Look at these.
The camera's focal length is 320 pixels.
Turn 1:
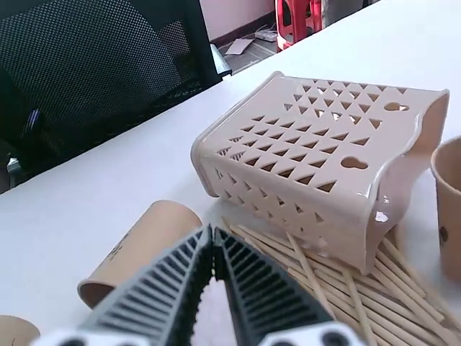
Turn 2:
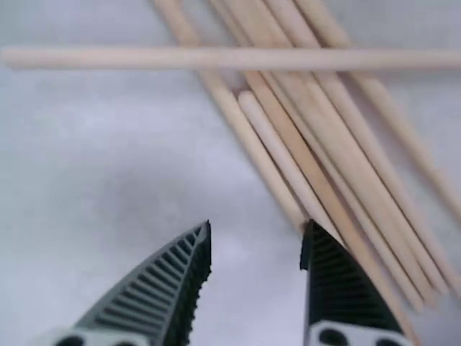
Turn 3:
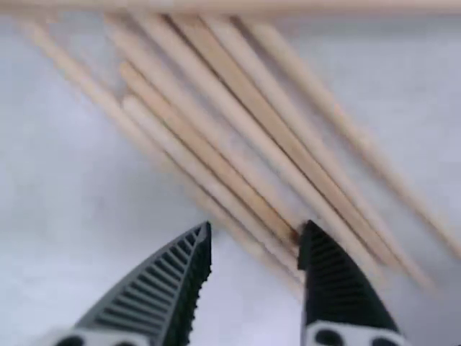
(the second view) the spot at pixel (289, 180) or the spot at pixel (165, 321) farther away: the spot at pixel (289, 180)
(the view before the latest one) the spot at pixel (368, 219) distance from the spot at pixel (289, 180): 3.7cm
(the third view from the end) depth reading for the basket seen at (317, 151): 22.0cm
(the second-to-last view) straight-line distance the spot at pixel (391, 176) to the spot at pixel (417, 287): 6.2cm
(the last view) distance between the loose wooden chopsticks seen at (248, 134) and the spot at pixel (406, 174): 5.5cm
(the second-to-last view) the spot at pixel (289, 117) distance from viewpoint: 10.6cm
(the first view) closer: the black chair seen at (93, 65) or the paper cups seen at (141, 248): the paper cups
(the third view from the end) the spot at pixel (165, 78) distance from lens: 66.0cm
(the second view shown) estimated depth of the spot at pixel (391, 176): 11.7cm
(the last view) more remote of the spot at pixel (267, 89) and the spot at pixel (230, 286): the spot at pixel (230, 286)
